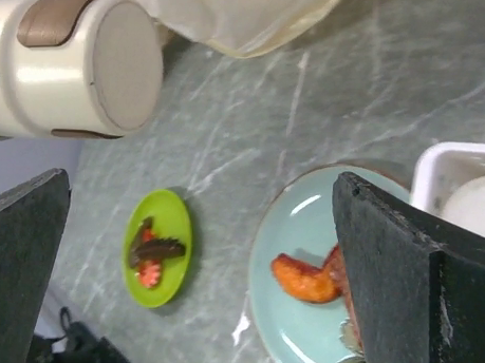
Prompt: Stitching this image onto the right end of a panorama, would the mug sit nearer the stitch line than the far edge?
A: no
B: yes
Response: B

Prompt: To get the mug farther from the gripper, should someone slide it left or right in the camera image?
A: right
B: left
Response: B

